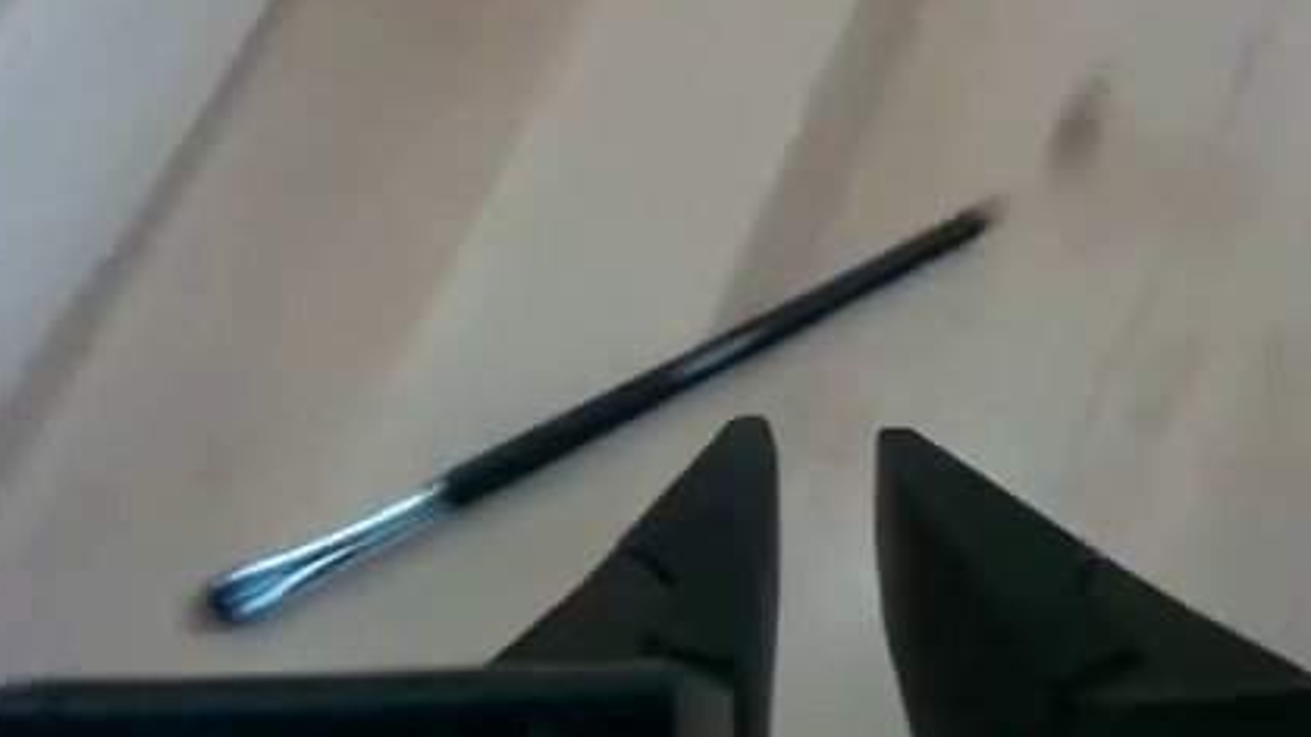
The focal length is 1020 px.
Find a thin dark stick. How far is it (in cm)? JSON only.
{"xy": [249, 594], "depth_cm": 14.0}
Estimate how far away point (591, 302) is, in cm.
16.2
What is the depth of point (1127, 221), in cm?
17.9
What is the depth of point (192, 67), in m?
0.169
